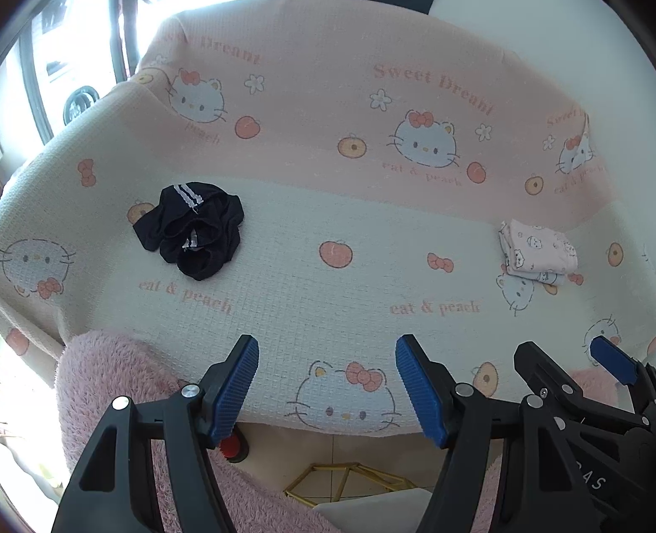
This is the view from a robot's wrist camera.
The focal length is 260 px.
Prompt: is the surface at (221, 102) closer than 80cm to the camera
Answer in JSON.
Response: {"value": true}

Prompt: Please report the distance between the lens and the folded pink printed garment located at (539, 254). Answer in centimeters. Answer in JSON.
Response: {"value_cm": 47.0}

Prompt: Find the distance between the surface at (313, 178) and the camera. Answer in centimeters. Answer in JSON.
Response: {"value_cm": 54.4}

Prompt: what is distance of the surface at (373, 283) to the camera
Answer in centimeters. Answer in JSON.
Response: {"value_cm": 40.7}

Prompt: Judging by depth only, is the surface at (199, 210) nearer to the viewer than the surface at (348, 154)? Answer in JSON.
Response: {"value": true}

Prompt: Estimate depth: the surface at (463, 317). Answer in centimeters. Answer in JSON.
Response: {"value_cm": 38.7}

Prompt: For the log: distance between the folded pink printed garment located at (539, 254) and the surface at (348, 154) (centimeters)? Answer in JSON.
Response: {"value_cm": 53.1}

